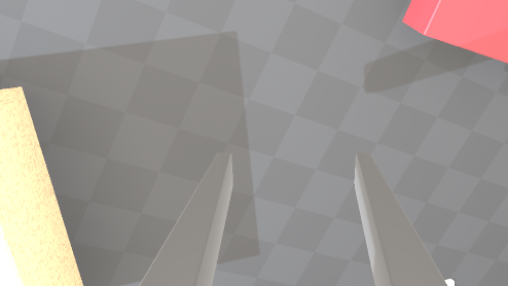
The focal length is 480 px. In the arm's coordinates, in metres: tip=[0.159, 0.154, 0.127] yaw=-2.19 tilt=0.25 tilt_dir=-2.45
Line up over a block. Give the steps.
Block: at (502, 13)
Spot straight below the gripper: (269, 110)
Offset right in the picture ≈ 0.087 m
Offset up in the picture ≈ 0.040 m
Picture right, in the arm's axes = (cos(yaw), sin(yaw)) = (cos(-2.19), sin(-2.19)) = (-0.580, -0.814)
Picture up, in the arm's axes = (-sin(yaw), cos(yaw)) = (0.814, -0.580)
Move = offset right · picture right + offset up · picture up = 0.087 · (-0.580, -0.814) + 0.040 · (0.814, -0.580) = (-0.018, -0.094) m
New position = tip + move = (0.159, 0.154) + (-0.018, -0.094) = (0.141, 0.060) m
Length of the move = √((-0.018)² + (-0.094)²) = 0.096 m
Already lined up (within 0.02 m)? 0.096 ≥ 0.02, so no
